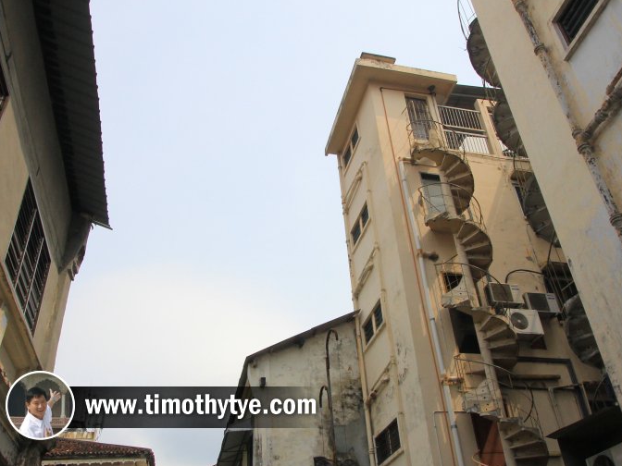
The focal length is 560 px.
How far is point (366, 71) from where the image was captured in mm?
21409

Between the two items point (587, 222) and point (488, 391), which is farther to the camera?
point (488, 391)

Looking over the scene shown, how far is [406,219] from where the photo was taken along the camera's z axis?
56.6 feet

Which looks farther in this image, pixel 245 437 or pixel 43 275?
pixel 245 437

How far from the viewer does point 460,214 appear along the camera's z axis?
54.1 feet

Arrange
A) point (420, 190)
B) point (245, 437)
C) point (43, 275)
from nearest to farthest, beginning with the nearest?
point (43, 275)
point (420, 190)
point (245, 437)

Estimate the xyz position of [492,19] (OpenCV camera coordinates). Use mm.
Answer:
(3803, -4426, 11930)

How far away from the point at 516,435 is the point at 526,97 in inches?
296

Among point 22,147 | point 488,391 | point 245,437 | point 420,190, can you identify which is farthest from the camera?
point 245,437

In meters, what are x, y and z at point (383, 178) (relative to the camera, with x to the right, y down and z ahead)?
(2.43, -1.77, 18.81)

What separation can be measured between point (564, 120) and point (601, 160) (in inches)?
48.0

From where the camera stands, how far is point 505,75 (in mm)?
11395

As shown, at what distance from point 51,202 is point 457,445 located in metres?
10.1

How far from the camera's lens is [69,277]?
1151 cm

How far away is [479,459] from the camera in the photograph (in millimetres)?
12918

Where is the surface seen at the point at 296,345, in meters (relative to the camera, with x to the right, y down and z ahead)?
(-0.51, 4.13, 20.42)

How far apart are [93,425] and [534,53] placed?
1088 cm

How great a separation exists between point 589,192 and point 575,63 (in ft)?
7.40

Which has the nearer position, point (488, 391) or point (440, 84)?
point (488, 391)

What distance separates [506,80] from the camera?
11.3m

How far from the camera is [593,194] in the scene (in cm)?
851

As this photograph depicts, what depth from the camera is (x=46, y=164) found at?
915 centimetres

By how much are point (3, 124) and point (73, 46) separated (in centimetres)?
170
